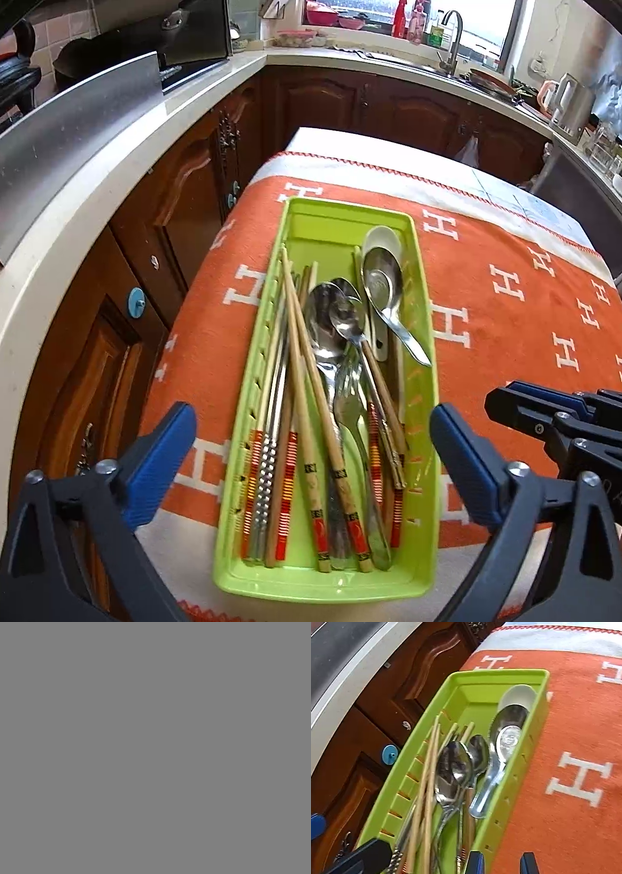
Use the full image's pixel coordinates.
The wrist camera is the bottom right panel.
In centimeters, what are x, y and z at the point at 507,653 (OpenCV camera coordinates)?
(5.7, -14.4, 35.1)

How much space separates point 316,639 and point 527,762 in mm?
381

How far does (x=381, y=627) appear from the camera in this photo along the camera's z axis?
43.8 cm

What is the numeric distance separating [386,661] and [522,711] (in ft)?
0.969

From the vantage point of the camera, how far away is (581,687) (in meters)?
0.254

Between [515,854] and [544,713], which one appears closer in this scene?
[515,854]

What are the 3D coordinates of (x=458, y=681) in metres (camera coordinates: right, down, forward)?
(-0.011, -0.080, 0.291)

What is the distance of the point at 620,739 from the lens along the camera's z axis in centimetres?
19.8

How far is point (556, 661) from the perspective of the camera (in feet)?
0.978

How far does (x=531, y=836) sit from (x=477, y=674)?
0.182m

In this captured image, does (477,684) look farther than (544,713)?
Yes

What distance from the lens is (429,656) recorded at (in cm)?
51.2

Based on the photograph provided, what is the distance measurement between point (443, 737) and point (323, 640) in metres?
0.285

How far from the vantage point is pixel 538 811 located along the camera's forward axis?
0.637 ft

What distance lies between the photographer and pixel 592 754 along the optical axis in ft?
0.664

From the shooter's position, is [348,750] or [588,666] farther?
[348,750]

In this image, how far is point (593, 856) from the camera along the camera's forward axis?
6.02 inches

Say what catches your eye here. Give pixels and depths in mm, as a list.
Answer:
- tray (531, 680): 240 mm
